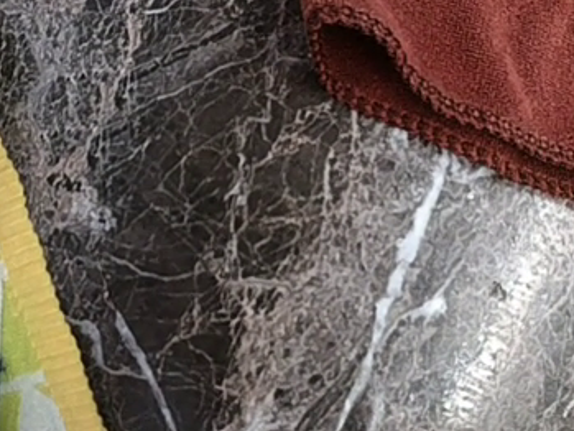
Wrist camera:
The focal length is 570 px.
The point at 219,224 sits 6.4 inches from the camera.
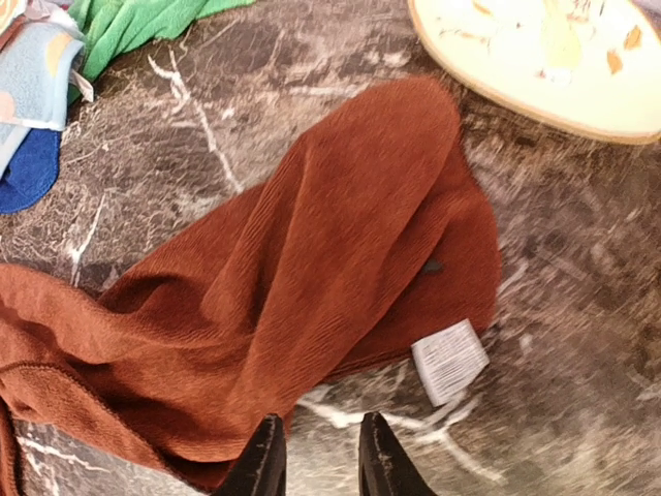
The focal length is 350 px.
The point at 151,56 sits 9.2 inches from the camera.
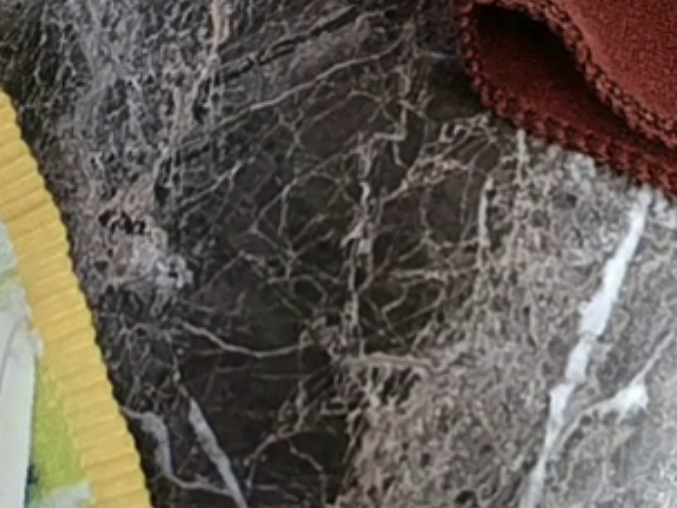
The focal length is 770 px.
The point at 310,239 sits 6.4 inches from the camera.
